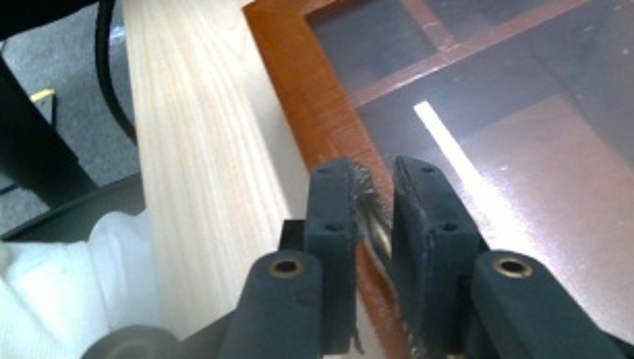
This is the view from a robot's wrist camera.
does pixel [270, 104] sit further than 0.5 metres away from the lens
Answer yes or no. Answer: No
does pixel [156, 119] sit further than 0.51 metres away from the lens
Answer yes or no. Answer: No
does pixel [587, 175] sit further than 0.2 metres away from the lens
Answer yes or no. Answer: No
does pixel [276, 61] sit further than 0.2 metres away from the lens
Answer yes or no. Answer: No
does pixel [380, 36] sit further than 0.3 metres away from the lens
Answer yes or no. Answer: No
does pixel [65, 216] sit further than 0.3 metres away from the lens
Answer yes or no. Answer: Yes
